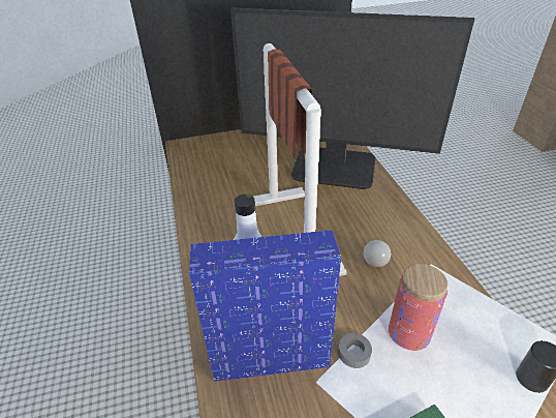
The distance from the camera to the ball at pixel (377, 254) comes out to 87 cm.
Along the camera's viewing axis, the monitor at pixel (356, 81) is 102 cm out.
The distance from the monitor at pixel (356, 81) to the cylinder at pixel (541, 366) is 69 cm.
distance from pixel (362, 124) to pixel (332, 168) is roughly 15 cm
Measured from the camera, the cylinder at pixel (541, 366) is 66 cm away.
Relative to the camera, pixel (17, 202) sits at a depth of 227 cm.
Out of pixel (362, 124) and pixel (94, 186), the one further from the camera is pixel (94, 186).
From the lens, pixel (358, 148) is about 127 cm away.
